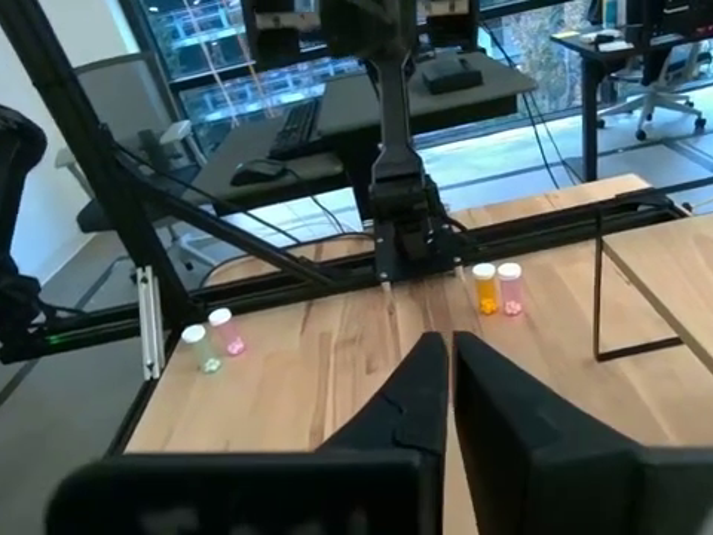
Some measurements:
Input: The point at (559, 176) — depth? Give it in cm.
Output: ~271.9 centimetres
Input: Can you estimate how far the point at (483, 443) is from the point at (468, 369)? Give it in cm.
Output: ~1.3 centimetres
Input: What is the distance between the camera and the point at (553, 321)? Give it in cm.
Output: ~54.1 centimetres
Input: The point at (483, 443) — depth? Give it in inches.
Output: ~2.9 inches
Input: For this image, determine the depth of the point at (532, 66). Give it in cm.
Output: ~328.7 centimetres
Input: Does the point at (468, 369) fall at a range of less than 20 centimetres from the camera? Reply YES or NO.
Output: YES
